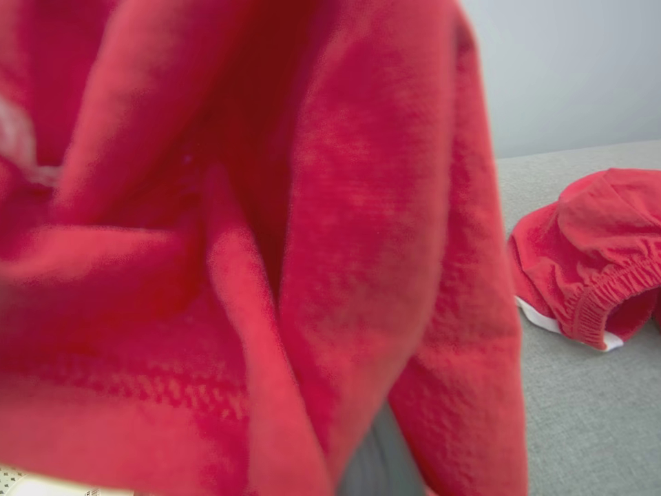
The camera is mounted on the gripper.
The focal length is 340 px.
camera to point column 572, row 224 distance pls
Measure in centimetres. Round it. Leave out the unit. 25
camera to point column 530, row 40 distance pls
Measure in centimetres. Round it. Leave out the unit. 65
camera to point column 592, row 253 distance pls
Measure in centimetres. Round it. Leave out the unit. 22
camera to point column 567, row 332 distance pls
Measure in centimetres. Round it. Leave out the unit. 23
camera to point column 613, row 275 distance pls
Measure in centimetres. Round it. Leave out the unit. 20
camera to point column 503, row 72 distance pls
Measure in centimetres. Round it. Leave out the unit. 68
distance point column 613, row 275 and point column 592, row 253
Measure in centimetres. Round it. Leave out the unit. 2
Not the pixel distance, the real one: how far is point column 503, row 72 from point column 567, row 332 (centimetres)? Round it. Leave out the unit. 64
